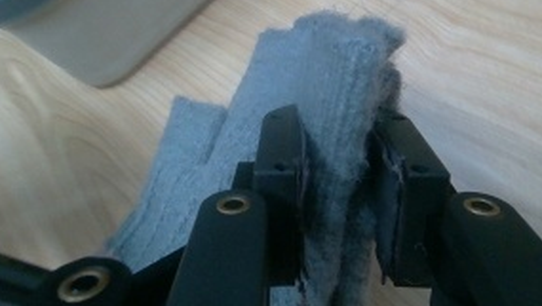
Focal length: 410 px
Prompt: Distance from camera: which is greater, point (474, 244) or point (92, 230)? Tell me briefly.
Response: Of point (474, 244) and point (92, 230), the one with the larger depth is point (92, 230).

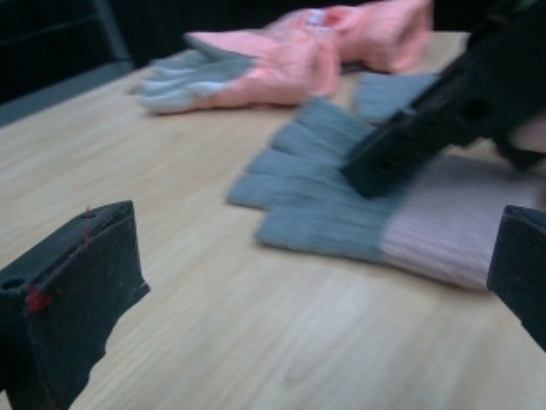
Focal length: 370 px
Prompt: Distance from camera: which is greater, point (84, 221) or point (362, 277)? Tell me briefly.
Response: Of point (84, 221) and point (362, 277), the one with the larger depth is point (362, 277).

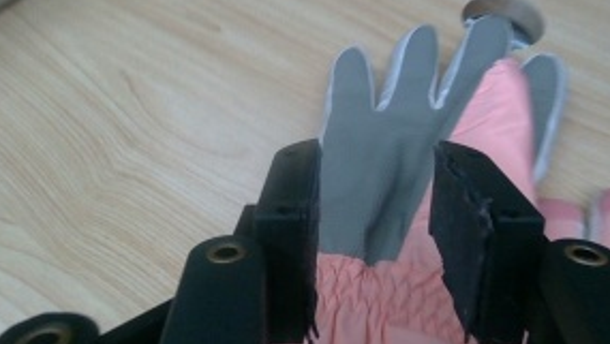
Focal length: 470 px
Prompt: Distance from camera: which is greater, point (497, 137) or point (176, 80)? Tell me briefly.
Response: Of point (497, 137) and point (176, 80), the one with the larger depth is point (176, 80).

